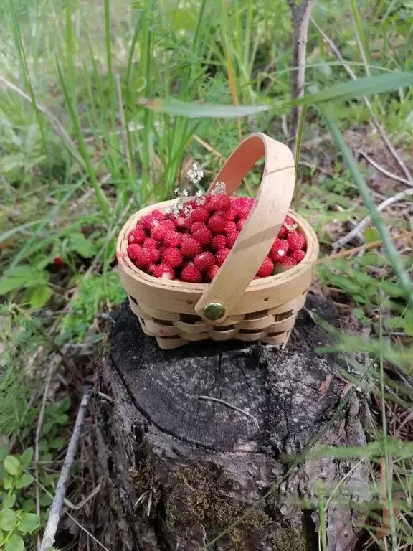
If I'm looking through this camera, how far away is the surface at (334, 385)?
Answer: ~399 mm.
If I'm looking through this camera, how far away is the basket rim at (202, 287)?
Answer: ~372 mm.
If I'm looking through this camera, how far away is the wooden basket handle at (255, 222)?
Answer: ~343 mm.
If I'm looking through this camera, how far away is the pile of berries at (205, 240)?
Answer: ~398 mm.
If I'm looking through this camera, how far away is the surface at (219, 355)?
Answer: ~418 mm.
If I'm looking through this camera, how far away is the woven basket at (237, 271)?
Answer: ~349 mm.
